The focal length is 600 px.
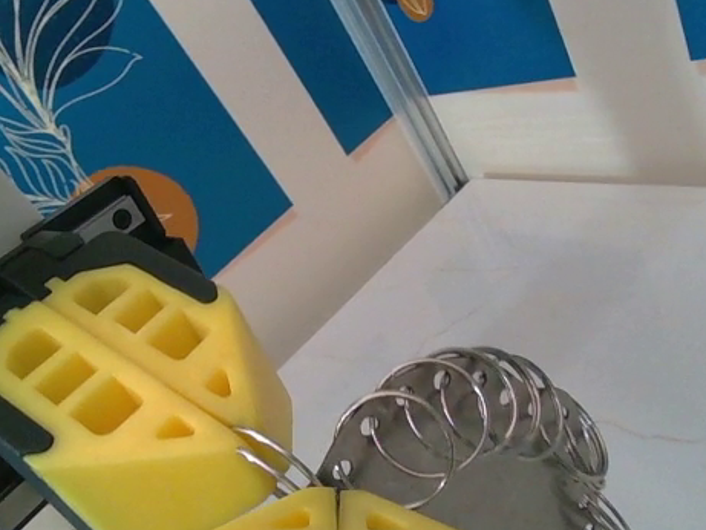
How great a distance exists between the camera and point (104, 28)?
0.673m

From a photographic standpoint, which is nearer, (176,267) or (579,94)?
(176,267)

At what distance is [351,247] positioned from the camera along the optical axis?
886mm

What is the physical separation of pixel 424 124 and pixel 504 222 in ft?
0.721

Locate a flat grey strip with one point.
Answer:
[498,503]

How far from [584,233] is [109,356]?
0.631 m

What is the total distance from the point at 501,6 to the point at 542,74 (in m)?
0.088

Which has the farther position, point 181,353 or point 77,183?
point 77,183

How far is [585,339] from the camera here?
546 mm

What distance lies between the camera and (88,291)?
13.0 cm

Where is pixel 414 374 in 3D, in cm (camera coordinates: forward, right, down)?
(11.8, 1.2, 2.2)

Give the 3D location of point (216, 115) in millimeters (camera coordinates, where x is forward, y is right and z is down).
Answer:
(752, -169, -184)

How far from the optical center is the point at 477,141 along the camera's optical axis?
2.863 feet

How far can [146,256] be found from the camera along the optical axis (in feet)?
0.448

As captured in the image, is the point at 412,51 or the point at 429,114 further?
the point at 429,114

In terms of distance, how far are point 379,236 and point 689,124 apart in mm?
432

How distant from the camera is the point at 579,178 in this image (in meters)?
0.771

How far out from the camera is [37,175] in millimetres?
652
